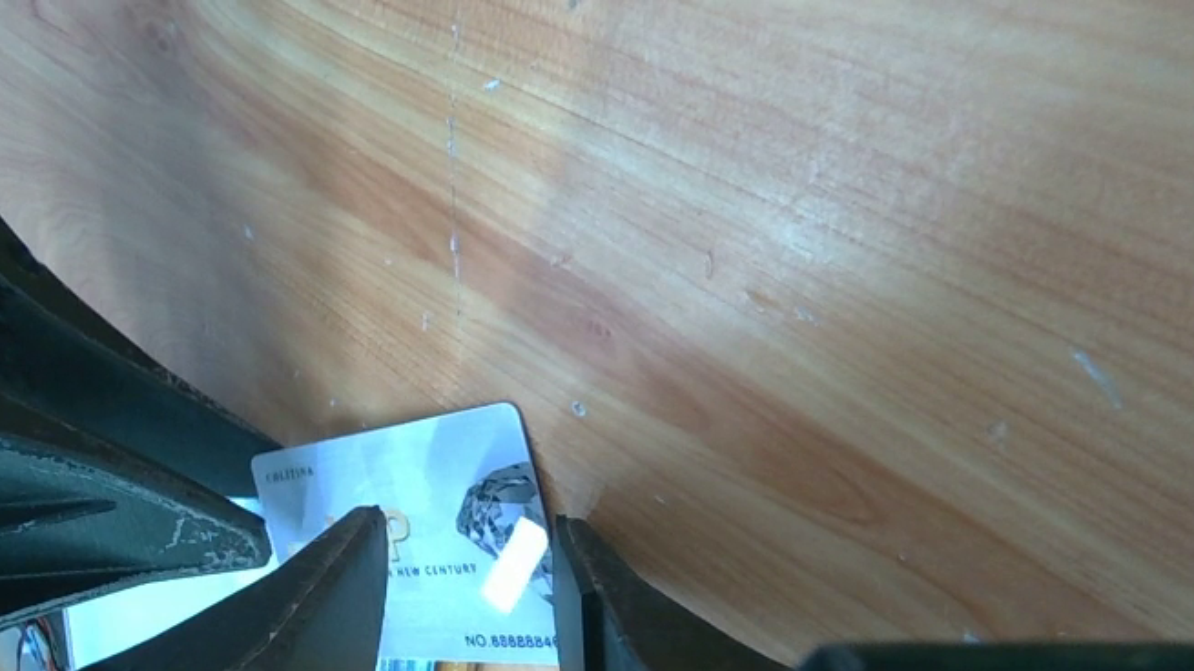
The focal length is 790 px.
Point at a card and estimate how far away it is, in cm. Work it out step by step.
Position in the image: (440, 469)
Edge pixels: (385, 429), (434, 659)
Size in the image = sqrt((434 - 385)**2 + (659 - 429)**2) = 235 px
Actual size ~ 5.3 cm
Depth = focal length * actual size / size in the image = 790 * 5.3 / 235 = 17.8 cm
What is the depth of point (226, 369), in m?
0.224
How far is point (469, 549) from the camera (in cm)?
16.4
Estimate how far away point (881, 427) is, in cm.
10.5
